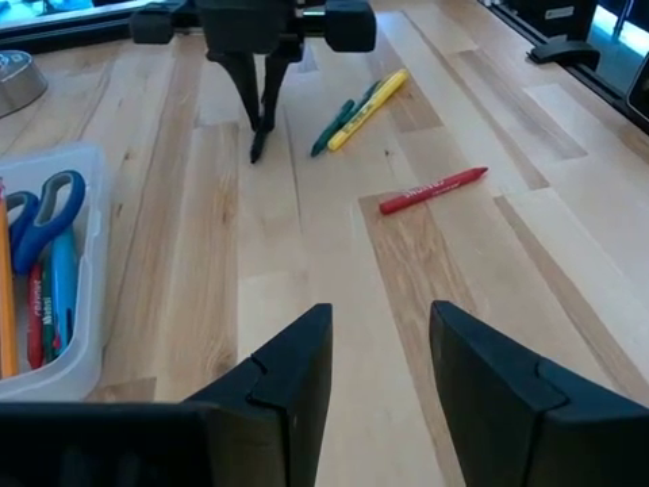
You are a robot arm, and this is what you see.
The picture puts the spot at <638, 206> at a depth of 0.28 m.
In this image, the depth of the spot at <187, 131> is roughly 0.42 m.
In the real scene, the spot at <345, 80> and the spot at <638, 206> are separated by 0.29 m, point to point.
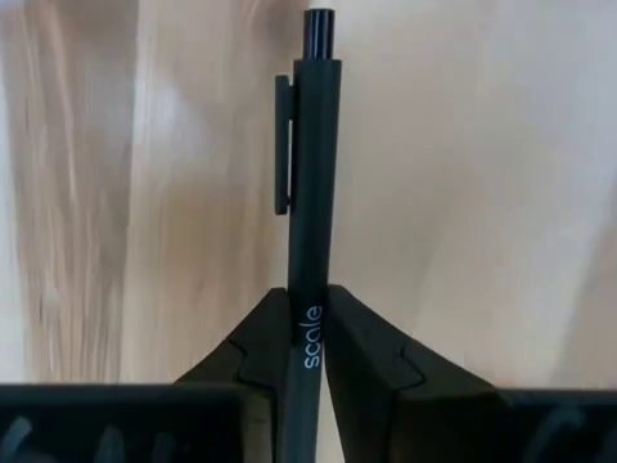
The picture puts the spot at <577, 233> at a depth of 0.12 m.
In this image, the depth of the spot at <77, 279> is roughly 0.12 m.
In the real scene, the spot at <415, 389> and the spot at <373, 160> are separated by 0.07 m, point to point.
